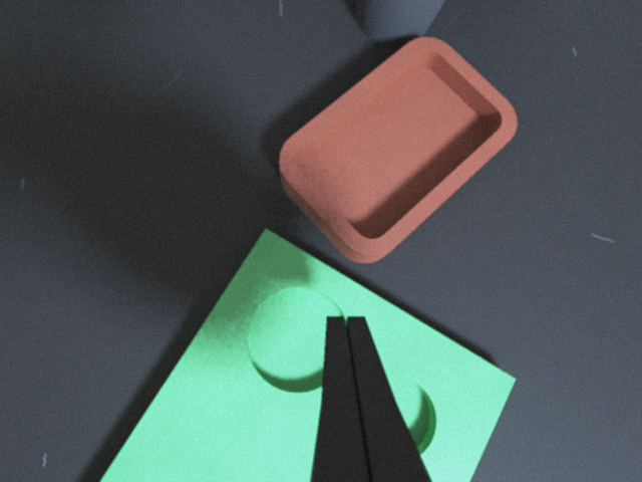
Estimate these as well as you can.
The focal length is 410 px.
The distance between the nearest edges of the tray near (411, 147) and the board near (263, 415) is 0.010 meters.
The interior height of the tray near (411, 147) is 0.012 meters.
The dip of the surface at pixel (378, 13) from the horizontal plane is 85 degrees.
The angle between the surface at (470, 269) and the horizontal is 0 degrees.
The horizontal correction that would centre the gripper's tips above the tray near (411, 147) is 0.091 meters.
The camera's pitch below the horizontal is 77 degrees.
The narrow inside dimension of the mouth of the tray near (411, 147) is 0.052 meters.
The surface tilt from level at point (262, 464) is 0 degrees.
